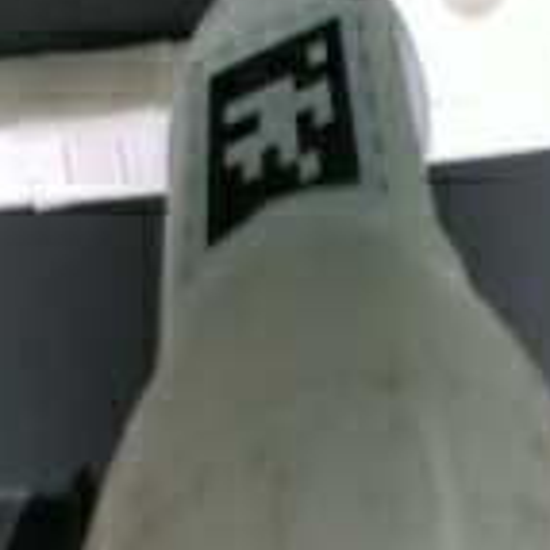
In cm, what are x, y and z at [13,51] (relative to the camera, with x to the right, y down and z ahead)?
(-10.4, -5.0, 24.5)

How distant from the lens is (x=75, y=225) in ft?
0.910

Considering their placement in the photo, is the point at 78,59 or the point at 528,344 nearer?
the point at 78,59

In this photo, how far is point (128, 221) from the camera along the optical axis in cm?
27.7

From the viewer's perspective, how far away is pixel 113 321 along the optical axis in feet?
0.981

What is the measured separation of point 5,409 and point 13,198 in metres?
0.110

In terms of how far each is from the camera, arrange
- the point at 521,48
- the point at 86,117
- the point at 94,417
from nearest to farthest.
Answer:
the point at 521,48 → the point at 86,117 → the point at 94,417

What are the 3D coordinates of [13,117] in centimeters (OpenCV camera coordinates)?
(-9.5, -3.3, 22.6)

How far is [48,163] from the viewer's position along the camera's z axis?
0.227 m

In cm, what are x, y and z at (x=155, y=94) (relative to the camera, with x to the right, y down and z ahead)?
(-4.4, -3.8, 22.5)

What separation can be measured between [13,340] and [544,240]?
0.256 m

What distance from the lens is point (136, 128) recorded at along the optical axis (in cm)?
22.3

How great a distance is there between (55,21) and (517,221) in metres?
0.207

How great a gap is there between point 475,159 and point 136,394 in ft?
0.590

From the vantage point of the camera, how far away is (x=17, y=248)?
0.282 meters

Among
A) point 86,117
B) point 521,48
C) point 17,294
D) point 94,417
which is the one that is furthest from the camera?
point 94,417

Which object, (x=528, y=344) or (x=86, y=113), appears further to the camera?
(x=528, y=344)

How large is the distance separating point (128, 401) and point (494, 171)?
0.192 metres

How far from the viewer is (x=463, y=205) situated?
10.82 inches

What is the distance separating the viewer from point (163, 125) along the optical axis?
8.73 inches

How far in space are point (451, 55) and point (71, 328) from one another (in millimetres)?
201

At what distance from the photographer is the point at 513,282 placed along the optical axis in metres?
0.292
